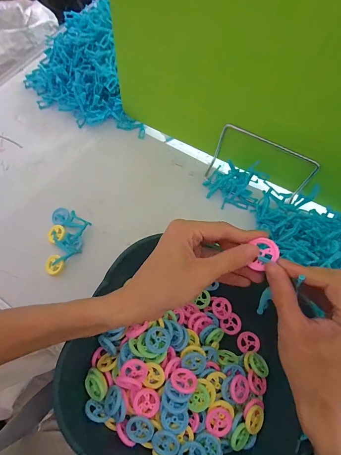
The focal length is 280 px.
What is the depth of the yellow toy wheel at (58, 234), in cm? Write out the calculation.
Edge pixels: (54, 224), (54, 243)
True size ≈ 2.9 cm
Apparent size = 243 - 224 = 19 px
Depth = focal length · true size / apparent size = 280 · 2.9 / 19 = 42.7 cm
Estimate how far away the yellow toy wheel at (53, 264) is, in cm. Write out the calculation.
Edge pixels: (55, 254), (55, 276)
True size ≈ 3.2 cm
Apparent size = 276 - 254 = 22 px
Depth = focal length · true size / apparent size = 280 · 3.2 / 22 = 40.7 cm
